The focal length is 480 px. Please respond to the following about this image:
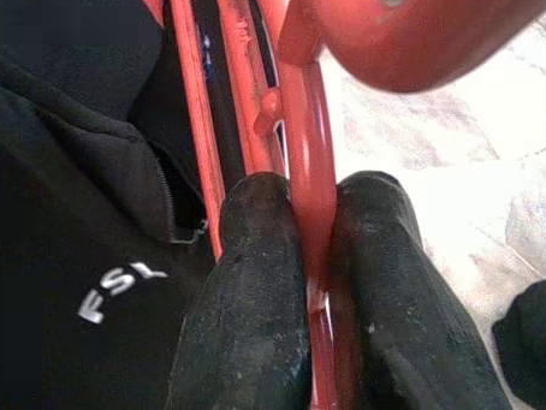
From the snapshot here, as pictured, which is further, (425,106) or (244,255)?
(425,106)

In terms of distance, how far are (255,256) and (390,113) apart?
960mm

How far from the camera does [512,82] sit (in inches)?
38.79

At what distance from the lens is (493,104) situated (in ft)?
3.155

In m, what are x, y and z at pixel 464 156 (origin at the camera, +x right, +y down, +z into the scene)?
(0.365, -0.092, 0.905)

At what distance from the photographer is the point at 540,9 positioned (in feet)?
0.173

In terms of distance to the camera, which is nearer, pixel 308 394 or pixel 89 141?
pixel 308 394

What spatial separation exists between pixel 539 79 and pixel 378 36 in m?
1.095

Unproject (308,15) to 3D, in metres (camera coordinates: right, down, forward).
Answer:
(0.005, -0.027, 0.066)

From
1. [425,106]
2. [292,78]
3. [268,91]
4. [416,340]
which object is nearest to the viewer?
[416,340]

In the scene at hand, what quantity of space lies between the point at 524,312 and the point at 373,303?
732mm

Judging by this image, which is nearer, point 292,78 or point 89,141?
point 292,78

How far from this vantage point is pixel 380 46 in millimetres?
59

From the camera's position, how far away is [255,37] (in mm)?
121

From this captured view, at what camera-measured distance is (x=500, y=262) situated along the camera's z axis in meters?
0.799

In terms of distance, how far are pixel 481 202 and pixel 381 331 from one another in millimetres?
874

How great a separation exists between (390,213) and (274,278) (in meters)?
0.024

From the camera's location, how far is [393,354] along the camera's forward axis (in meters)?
0.056

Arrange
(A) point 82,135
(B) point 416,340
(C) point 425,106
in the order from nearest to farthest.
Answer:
(B) point 416,340 < (A) point 82,135 < (C) point 425,106

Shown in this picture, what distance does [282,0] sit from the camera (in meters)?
0.079

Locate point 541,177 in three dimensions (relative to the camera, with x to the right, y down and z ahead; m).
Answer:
(0.492, -0.051, 0.869)

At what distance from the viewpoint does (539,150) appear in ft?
2.941
